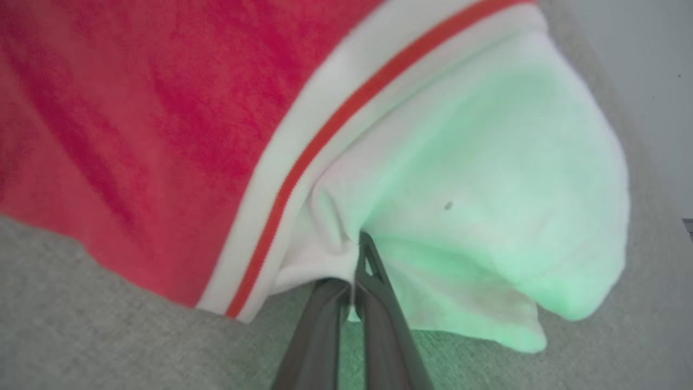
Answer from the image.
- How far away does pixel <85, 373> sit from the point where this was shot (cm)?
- 7.8 cm from the camera.
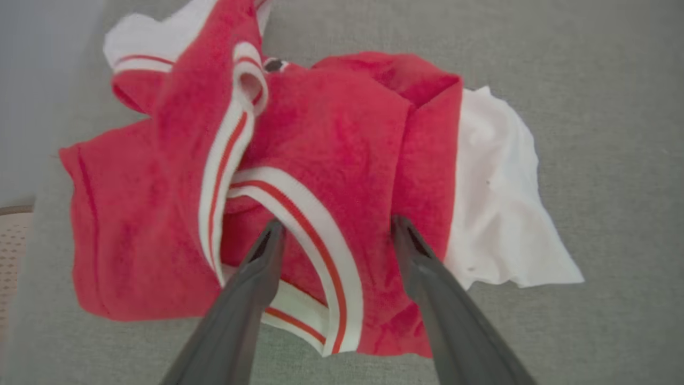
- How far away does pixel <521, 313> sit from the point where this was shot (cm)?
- 16.6 cm from the camera.
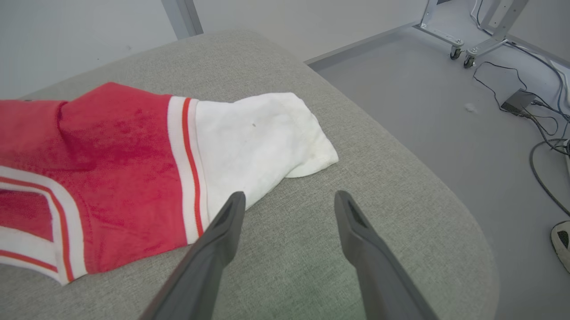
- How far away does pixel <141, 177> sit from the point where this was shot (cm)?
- 15.6 cm from the camera.
